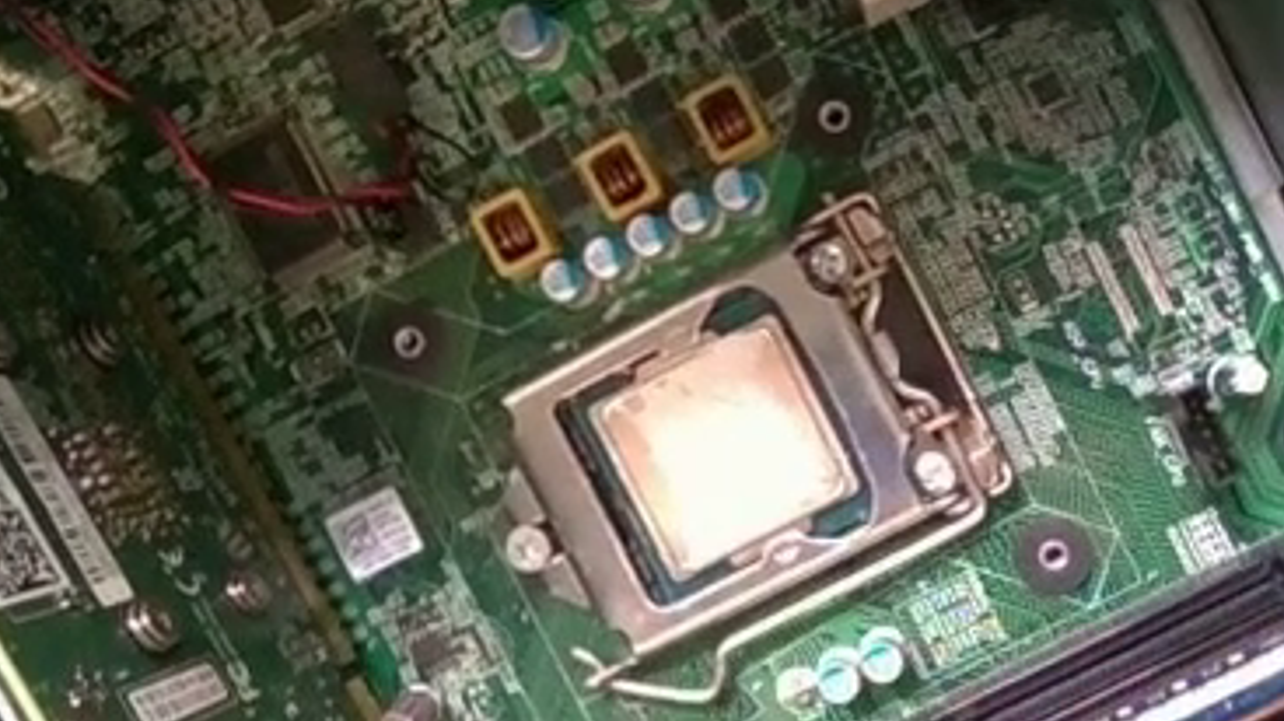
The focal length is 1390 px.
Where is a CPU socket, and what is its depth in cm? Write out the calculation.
Pixel: (760, 446)
Edges: (665, 308), (820, 603)
Size in the image = √((820 − 665)² + (603 − 308)²) = 333 px
Actual size ≈ 5.1 cm
Depth = focal length × actual size ÷ size in the image = 1390 × 5.1 ÷ 333 = 21.3 cm
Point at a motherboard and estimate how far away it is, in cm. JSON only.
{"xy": [676, 442], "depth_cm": 21.1}
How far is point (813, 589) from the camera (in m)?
0.216
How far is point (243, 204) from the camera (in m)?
0.199
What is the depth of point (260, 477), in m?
0.220
